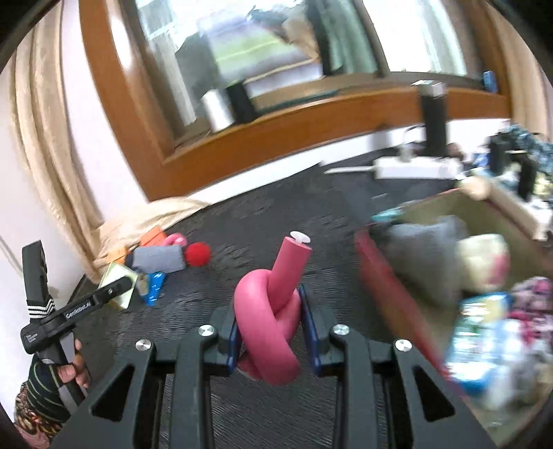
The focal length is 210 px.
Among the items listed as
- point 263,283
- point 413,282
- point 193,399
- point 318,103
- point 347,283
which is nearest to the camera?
point 193,399

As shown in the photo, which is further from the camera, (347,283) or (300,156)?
(300,156)

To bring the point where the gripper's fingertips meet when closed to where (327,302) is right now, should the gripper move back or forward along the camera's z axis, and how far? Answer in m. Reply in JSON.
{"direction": "forward", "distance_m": 0.085}

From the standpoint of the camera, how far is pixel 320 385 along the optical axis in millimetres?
146

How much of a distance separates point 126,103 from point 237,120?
1.007ft

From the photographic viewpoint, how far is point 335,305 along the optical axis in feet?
0.682

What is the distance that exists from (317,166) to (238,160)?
195 mm

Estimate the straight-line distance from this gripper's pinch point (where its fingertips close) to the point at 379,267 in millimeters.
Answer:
94

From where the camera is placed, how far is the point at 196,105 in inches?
21.72

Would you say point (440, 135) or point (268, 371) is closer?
point (268, 371)

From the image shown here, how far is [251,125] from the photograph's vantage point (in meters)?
0.452

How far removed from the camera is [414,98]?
414 millimetres

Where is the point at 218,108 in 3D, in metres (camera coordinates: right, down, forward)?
(-0.130, -0.312, 0.438)

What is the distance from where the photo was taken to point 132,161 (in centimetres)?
46.4

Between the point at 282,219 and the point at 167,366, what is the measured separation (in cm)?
32.3

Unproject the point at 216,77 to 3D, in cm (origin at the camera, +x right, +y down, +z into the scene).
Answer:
(-38.2, -109.7, 113.0)

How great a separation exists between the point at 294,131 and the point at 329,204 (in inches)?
9.14

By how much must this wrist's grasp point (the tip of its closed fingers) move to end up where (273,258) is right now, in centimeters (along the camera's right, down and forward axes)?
(0.1, -0.4, 17.1)

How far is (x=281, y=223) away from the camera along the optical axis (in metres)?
0.363

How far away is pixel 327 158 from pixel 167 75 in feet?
1.834

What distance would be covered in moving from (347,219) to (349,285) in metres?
0.125

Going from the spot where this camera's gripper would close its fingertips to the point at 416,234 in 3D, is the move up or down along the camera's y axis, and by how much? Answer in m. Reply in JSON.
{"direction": "up", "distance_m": 0.038}

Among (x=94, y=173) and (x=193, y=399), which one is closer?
(x=193, y=399)

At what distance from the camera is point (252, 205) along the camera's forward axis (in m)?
0.443

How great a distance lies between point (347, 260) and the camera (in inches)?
9.82

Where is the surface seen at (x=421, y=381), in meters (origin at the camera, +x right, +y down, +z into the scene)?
(0.051, 0.050, 0.046)

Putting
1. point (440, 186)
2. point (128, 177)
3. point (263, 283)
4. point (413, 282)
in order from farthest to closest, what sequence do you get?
point (128, 177) → point (440, 186) → point (413, 282) → point (263, 283)
